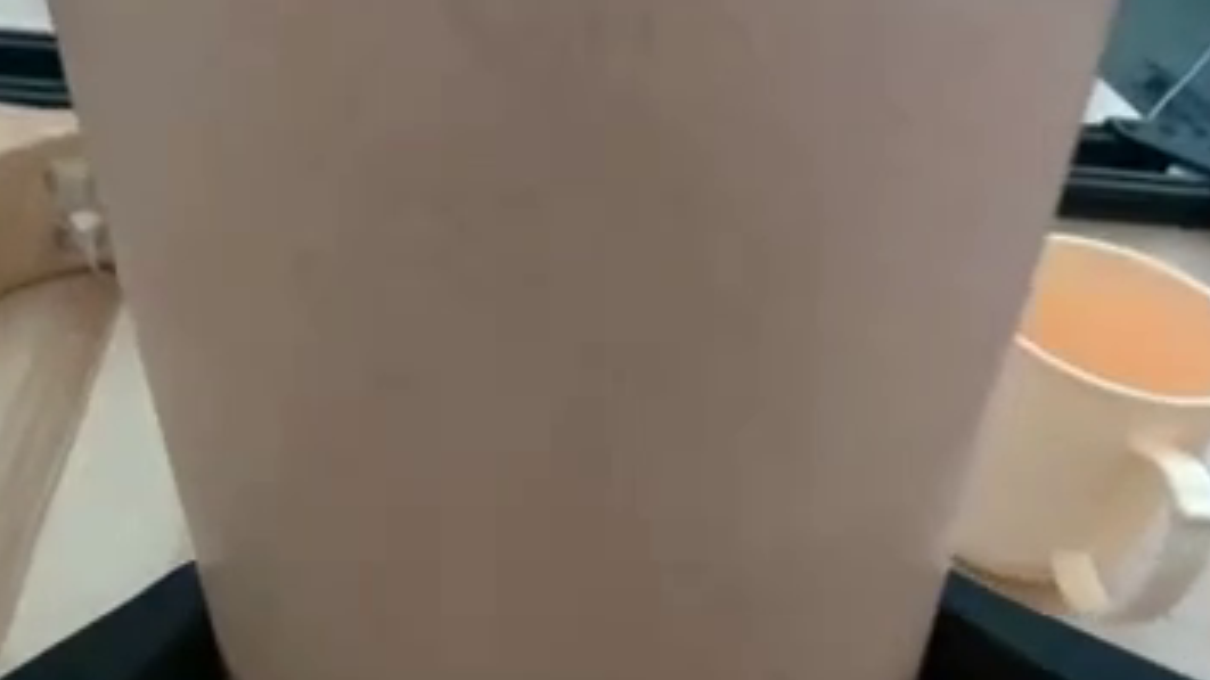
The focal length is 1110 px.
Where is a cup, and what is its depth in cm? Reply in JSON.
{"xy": [1098, 422], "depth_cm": 30.9}
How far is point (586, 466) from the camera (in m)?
0.06
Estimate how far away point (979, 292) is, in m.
0.06
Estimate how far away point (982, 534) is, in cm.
35.7
